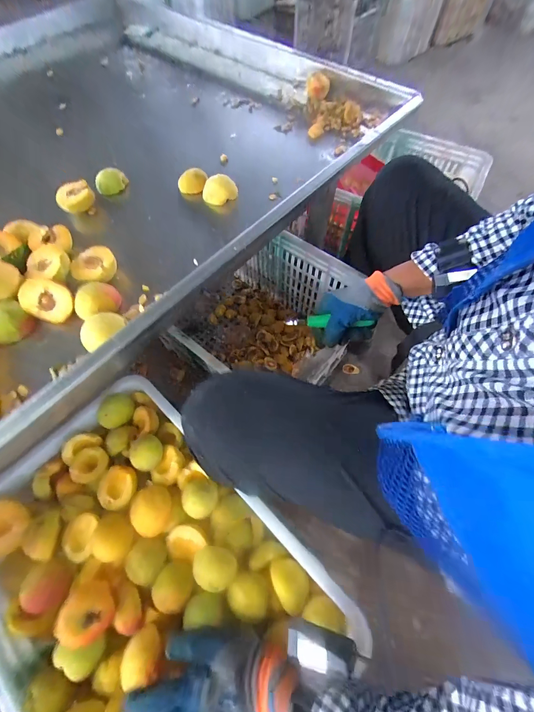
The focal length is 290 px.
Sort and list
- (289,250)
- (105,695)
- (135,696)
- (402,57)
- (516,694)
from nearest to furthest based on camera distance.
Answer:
1. (516,694)
2. (135,696)
3. (105,695)
4. (289,250)
5. (402,57)

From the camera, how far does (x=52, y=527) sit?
0.419 metres

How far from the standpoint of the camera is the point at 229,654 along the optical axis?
1.091ft

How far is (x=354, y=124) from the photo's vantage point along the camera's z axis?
2.000ft

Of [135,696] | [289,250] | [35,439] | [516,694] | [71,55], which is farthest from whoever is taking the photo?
[71,55]

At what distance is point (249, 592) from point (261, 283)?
0.729 m

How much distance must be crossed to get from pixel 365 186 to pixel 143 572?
120.0cm

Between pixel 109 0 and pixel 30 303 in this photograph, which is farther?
pixel 109 0

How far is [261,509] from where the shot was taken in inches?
16.04

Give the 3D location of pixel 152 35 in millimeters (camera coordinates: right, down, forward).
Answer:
(-305, -853, 771)

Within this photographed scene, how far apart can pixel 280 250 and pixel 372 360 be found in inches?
15.22

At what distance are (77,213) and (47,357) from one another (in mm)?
257

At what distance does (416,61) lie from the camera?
1.415 m

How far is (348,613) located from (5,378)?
1.776 ft

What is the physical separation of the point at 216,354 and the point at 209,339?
6.1cm

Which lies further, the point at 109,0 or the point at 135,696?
the point at 109,0

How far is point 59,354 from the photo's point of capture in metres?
0.415

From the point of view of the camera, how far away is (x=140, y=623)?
14.96 inches

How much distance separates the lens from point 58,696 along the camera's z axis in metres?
0.338

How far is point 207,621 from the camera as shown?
369mm

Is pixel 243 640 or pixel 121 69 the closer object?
pixel 243 640

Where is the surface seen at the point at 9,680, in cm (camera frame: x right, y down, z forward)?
(-30.7, 38.6, 34.4)

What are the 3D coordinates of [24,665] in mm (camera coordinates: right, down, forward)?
(-302, 385, 359)
